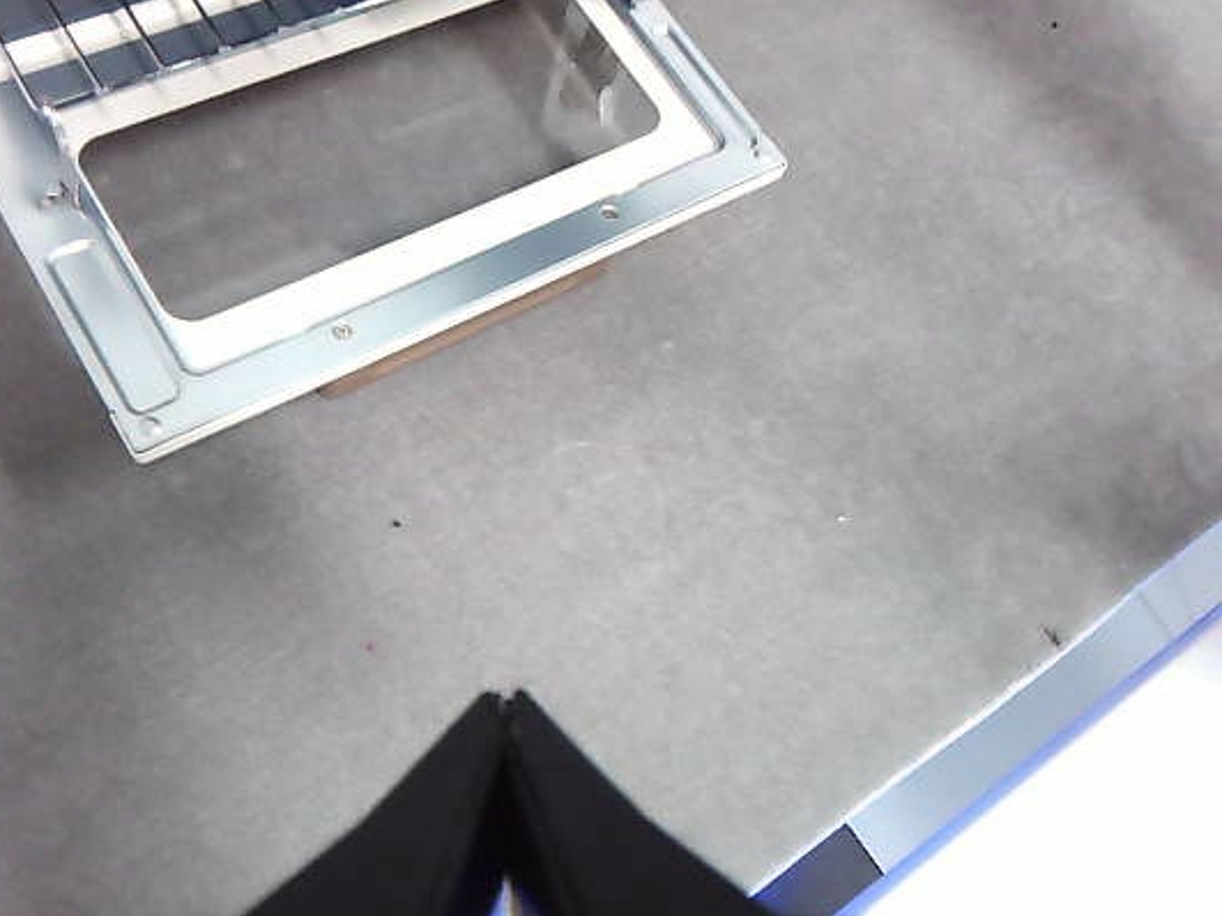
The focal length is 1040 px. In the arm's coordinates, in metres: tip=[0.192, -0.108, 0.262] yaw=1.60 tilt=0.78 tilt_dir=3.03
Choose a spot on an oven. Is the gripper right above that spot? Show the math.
Oven: at (325, 192)
Spot straight below the gripper: (403, 900)
Gap right in the picture ~ -0.044 m
Gap up in the picture ~ 0.284 m
Picture right, in the arm's axes = (cos(yaw), sin(yaw)) = (cos(1.60), sin(1.60)) = (-0.029, 1.000)
Picture up, in the arm's axes = (-sin(yaw), cos(yaw)) = (-1.000, -0.029)
Move = gap right * picture right + gap up * picture up = -0.044 * (-0.029, 1.000) + 0.284 * (-1.000, -0.029) = (-0.283, -0.052) m
Target = tip + move = (0.192, -0.108) + (-0.283, -0.052) = (-0.091, -0.160) m
Distance to move = sqrt((-0.283)**2 + (-0.052)**2) = 0.288 m
Lined up (within 0.02 m)? 0.288 >= 0.02, so no
